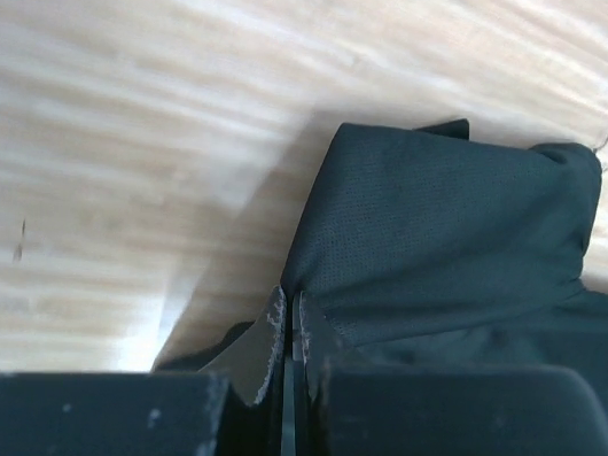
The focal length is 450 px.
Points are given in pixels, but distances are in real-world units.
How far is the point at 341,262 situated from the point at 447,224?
5.2cm

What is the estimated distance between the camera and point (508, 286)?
21.4 cm

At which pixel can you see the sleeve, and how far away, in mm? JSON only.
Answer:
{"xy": [439, 229], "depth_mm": 185}

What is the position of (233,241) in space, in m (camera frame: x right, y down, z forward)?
(-0.027, 0.005, 0.174)

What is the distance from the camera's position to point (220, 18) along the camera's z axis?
0.509 ft

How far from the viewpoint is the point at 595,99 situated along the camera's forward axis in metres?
0.228

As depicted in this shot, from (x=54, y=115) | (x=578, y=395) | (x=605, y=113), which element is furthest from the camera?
(x=605, y=113)

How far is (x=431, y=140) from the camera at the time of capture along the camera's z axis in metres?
0.181

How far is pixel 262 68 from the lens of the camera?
164 mm

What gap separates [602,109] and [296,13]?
0.561 feet

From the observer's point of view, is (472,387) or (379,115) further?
(379,115)

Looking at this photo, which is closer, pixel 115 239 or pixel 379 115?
pixel 115 239

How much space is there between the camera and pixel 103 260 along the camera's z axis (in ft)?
0.518

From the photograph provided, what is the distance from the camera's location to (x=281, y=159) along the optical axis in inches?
6.86

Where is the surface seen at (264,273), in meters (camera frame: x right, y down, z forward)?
(-0.016, 0.019, 0.182)

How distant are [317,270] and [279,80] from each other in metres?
0.071

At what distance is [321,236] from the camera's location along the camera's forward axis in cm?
16.2

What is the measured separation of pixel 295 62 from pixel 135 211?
7.9 centimetres
